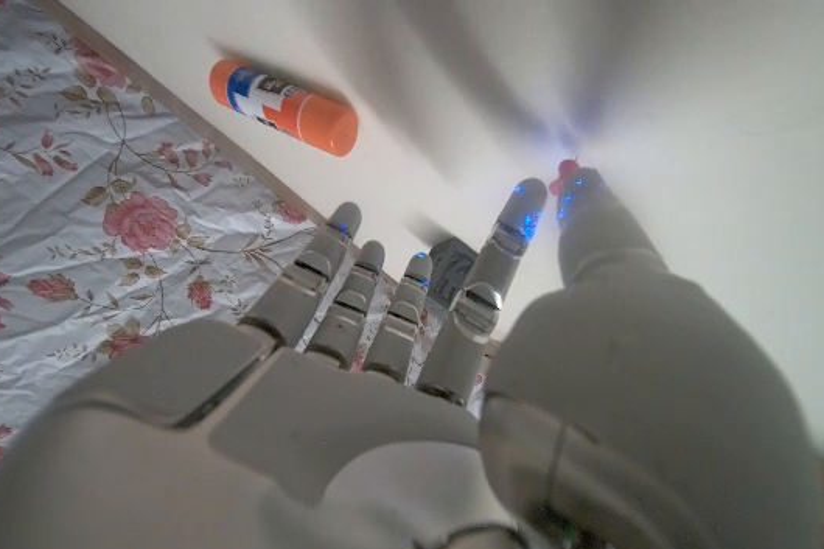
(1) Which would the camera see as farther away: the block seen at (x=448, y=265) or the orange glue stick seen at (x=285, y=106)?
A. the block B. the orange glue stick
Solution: A
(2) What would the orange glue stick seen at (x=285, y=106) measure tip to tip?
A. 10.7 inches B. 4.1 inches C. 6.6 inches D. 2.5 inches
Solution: B
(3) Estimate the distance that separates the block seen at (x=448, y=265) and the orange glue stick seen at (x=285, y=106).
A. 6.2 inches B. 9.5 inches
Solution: A
